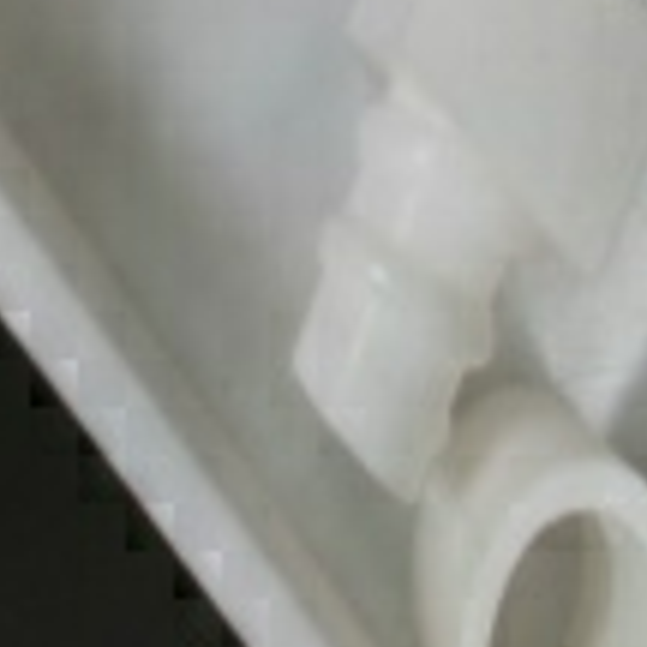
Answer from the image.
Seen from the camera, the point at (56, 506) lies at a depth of 13.9 centimetres.
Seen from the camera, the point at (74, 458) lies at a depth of 13.9 centimetres.
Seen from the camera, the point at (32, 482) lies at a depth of 13.8 centimetres.
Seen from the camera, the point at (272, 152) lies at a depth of 13.7 centimetres.
